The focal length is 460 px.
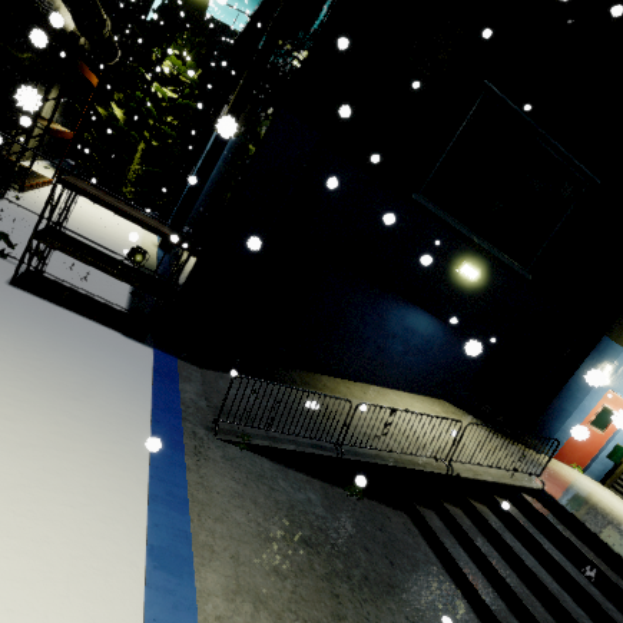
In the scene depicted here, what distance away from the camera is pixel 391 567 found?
6424 mm

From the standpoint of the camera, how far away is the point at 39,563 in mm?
3367

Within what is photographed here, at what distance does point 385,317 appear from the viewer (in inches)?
439

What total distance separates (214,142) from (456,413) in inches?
510

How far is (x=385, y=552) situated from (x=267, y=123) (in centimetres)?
759

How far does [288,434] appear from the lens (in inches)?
292

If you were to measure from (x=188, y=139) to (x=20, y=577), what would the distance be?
30190 mm

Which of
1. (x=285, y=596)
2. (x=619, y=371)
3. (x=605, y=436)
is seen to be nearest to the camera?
(x=285, y=596)

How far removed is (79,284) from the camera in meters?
9.47

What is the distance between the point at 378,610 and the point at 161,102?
2192cm

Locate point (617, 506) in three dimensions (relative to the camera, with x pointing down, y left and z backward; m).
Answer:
(5.08, -7.82, -12.68)

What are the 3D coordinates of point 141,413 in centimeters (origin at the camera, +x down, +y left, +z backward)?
(146, 245, -625)

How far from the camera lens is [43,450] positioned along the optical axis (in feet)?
14.7

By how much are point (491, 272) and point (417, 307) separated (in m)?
1.99

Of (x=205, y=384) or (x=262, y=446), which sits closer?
(x=262, y=446)

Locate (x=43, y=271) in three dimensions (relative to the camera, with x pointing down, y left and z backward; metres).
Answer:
(-0.80, 5.39, -8.67)

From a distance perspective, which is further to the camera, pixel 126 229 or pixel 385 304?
pixel 126 229

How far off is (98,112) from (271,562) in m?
24.5

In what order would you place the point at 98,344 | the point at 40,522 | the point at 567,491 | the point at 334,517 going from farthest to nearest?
the point at 567,491
the point at 98,344
the point at 334,517
the point at 40,522

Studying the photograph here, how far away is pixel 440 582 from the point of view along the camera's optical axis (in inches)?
270

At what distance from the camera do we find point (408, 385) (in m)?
12.0

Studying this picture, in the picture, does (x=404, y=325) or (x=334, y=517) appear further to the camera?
(x=404, y=325)

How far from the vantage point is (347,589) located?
5401 millimetres
